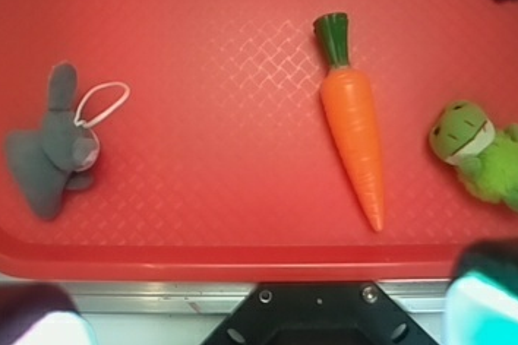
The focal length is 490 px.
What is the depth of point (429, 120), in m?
0.296
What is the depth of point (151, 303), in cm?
29.1
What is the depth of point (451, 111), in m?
0.274
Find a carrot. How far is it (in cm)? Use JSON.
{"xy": [351, 119], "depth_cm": 28.1}
